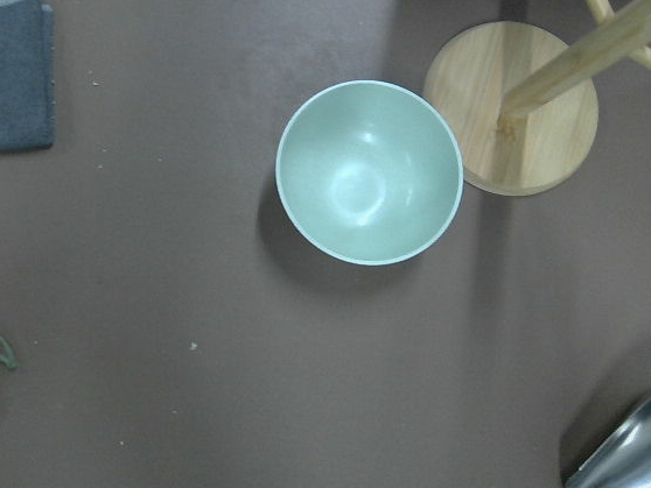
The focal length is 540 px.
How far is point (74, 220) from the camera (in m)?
0.412
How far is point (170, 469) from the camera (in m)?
0.390
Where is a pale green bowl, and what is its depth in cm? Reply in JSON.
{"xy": [370, 162], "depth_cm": 42.8}
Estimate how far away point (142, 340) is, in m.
0.402
